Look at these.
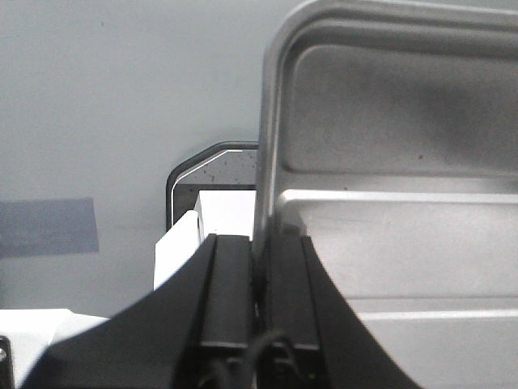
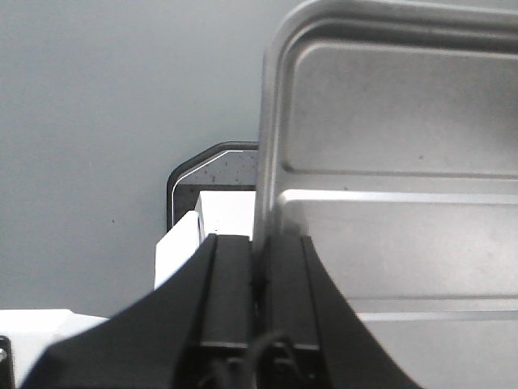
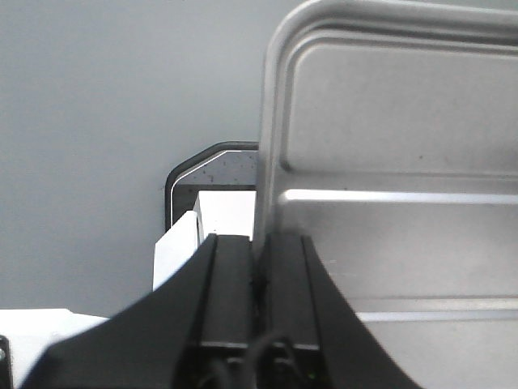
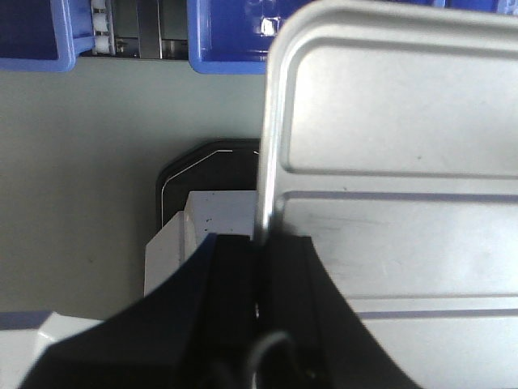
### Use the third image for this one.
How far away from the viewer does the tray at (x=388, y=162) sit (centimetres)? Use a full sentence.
From the lens, the tray at (x=388, y=162) is about 12.5 centimeters away.

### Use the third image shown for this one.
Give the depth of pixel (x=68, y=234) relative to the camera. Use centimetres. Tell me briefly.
Pixel (x=68, y=234) sits 98.4 centimeters from the camera.

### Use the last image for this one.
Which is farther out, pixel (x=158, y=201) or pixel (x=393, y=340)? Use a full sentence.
Out of pixel (x=158, y=201) and pixel (x=393, y=340), the one further from the camera is pixel (x=158, y=201).

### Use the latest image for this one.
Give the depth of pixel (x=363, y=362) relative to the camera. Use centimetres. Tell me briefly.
Pixel (x=363, y=362) sits 6.8 centimeters from the camera.

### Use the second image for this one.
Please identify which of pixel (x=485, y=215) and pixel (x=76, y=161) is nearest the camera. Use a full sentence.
Between pixel (x=485, y=215) and pixel (x=76, y=161), the one that comes first in depth is pixel (x=485, y=215).

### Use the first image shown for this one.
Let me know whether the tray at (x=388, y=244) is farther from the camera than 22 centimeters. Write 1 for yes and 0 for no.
0

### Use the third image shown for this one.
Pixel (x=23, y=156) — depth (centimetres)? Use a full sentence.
The distance between the camera and pixel (x=23, y=156) comes out to 98.5 centimeters.

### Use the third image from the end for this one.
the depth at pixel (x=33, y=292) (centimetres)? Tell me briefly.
The range from the camera to pixel (x=33, y=292) is 109.7 centimeters.

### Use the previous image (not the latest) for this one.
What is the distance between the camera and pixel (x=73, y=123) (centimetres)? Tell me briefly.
Measured from the camera, pixel (x=73, y=123) is 94.5 centimeters away.

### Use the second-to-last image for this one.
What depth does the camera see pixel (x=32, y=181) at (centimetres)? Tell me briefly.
Measured from the camera, pixel (x=32, y=181) is 100.6 centimeters away.

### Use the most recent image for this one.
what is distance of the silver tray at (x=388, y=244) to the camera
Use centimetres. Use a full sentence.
Measured from the camera, the silver tray at (x=388, y=244) is 12.4 centimeters away.

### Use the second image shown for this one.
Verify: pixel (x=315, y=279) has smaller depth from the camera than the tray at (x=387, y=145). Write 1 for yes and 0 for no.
1

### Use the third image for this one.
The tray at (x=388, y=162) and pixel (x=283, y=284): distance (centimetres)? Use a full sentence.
The distance of the tray at (x=388, y=162) from pixel (x=283, y=284) is about 5.5 centimeters.

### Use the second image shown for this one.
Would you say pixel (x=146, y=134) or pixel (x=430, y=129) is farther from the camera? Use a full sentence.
Of pixel (x=146, y=134) and pixel (x=430, y=129), the more distant from the viewpoint is pixel (x=146, y=134).

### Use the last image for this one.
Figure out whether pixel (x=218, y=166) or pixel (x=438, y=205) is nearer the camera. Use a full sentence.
Of pixel (x=438, y=205) and pixel (x=218, y=166), the lower depth value goes to pixel (x=438, y=205).

